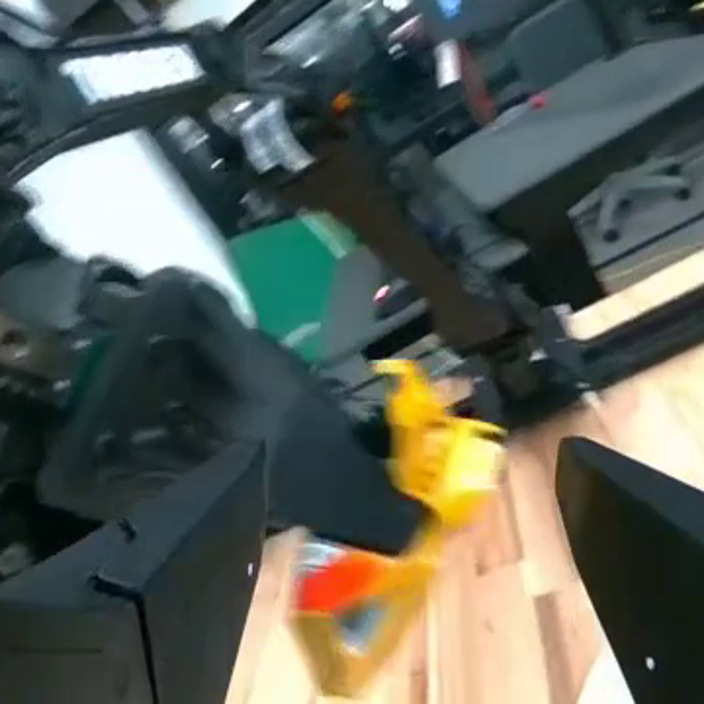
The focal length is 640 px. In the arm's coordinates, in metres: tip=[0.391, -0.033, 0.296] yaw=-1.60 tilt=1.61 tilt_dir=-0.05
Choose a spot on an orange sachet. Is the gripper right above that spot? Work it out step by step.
Orange sachet: at (435, 454)
Where the gripper would land: below the image
Gap right in the image: about -0.004 m
Gap up in the image: about 0.031 m
Image right, in the arm's axes = (cos(yaw), sin(yaw)) = (cos(-1.60), sin(-1.60)) = (-0.029, -1.000)
Image up, in the arm's axes = (-sin(yaw), cos(yaw)) = (1.000, -0.029)
Move = gap right * image right + gap up * image up = -0.004 * (-0.029, -1.000) + 0.031 * (1.000, -0.029) = (0.031, 0.003) m
Goal = tip + move = (0.391, -0.033) + (0.031, 0.003) = (0.422, -0.030) m
Length of the move = sqrt(0.031^2 + 0.003^2) = 0.031 m
Lined up (within 0.02 m)? 0.031 >= 0.02, so no
